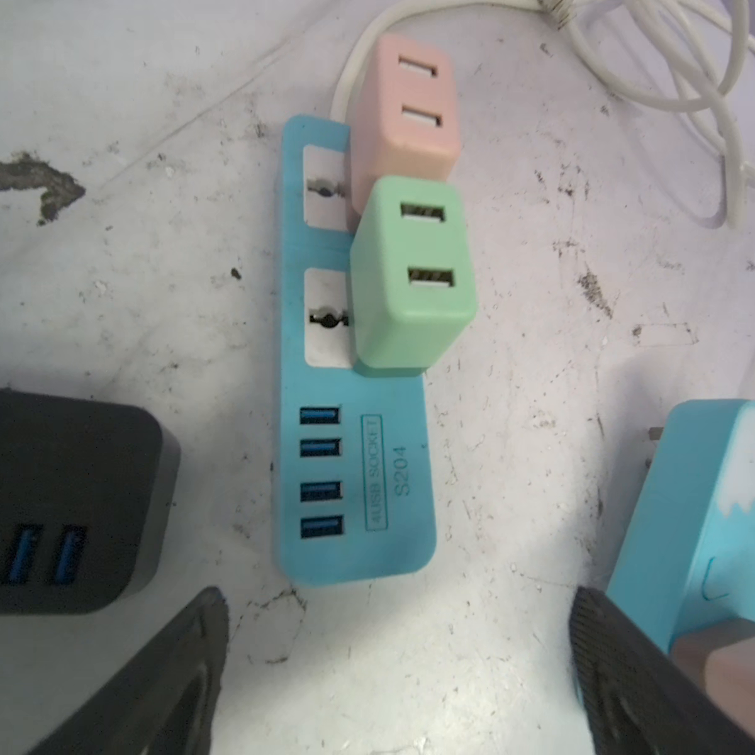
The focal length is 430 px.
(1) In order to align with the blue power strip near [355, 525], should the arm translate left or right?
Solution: Left, judging by the image.
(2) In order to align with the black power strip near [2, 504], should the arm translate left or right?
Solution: Left, judging by the image.
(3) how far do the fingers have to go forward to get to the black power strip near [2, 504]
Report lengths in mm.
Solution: Something like 18 mm.
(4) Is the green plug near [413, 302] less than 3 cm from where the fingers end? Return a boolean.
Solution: false
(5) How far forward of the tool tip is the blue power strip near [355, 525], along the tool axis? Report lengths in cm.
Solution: 3.4 cm ahead.
